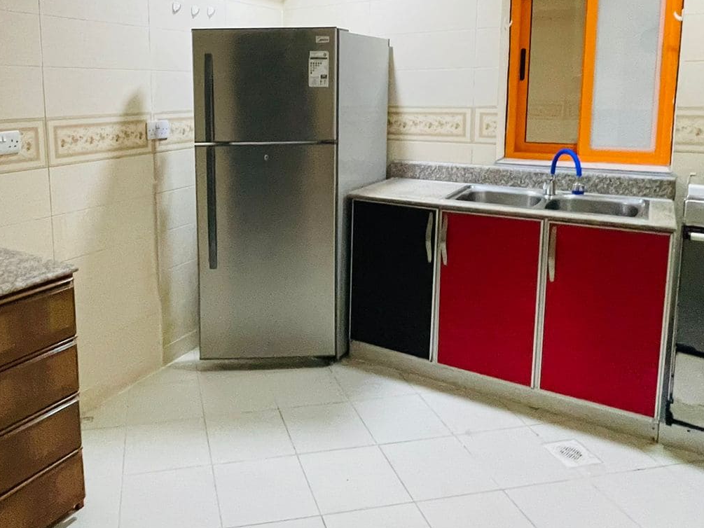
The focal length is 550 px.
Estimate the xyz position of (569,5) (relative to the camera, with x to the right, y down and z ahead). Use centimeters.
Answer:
(112, -139, 293)

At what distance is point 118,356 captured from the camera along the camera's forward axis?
256cm

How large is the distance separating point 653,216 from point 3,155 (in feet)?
8.53

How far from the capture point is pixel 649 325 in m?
2.44

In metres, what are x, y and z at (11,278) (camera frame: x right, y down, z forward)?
(-1.02, 0.04, 1.53)

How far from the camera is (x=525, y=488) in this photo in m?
2.23

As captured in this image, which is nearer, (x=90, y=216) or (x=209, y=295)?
(x=90, y=216)

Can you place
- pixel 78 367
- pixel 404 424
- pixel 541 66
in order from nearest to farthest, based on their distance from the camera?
pixel 78 367
pixel 404 424
pixel 541 66

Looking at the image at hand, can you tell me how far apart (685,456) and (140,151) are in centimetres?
254

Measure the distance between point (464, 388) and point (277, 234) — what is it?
1140mm

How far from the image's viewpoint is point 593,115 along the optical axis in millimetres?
3021

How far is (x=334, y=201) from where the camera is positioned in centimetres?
268

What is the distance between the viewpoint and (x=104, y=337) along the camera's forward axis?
2466 millimetres

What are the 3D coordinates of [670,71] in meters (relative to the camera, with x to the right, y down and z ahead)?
(1.49, -0.96, 2.79)

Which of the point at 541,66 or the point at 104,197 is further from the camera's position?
the point at 541,66

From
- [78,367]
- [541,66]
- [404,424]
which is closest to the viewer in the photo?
[78,367]

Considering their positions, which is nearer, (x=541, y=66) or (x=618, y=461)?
(x=618, y=461)

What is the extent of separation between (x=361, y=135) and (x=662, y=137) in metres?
1.45

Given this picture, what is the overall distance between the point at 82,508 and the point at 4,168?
122 centimetres

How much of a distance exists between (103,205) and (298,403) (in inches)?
49.2

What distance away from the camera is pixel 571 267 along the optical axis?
2.49 metres

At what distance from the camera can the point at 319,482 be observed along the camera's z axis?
7.05 ft

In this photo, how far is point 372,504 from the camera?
2.07m
